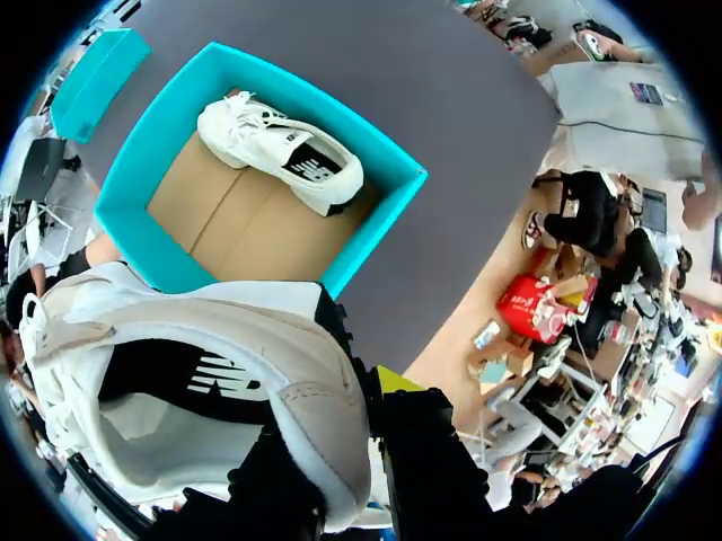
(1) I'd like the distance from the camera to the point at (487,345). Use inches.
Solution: 53
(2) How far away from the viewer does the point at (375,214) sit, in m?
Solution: 0.33
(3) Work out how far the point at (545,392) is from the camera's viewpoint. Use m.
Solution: 1.30
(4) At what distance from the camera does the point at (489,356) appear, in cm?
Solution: 128
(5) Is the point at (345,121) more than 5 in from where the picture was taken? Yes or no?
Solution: Yes
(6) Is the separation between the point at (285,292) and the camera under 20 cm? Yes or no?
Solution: Yes
